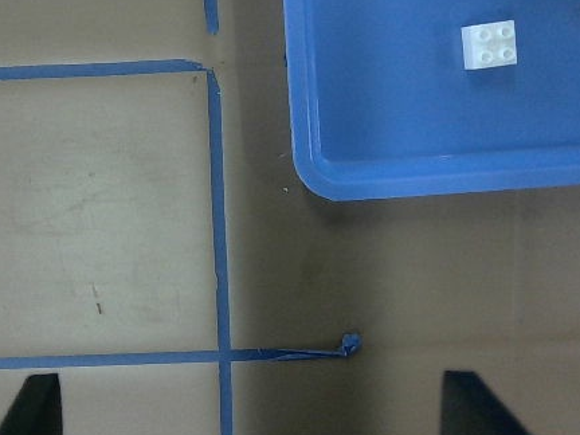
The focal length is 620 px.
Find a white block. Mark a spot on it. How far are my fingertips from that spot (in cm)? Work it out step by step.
Where the fingertips would meet: at (254, 378), depth ≈ 16.0 cm
White block: at (488, 42), depth ≈ 46.1 cm
Ahead = object depth - fingertip depth = 46.1 - 16.0 = 30.1 cm
Right of the fingertips ≈ 19.6 cm
Down from the fingertips ≈ -14.1 cm
Total distance = √(ahead² + right² + down²) = √(30.1² + 19.6² + (-14.1)²) = 38.6 cm
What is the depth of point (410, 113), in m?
0.489
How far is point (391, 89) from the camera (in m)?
0.487
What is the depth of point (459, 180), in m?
0.465
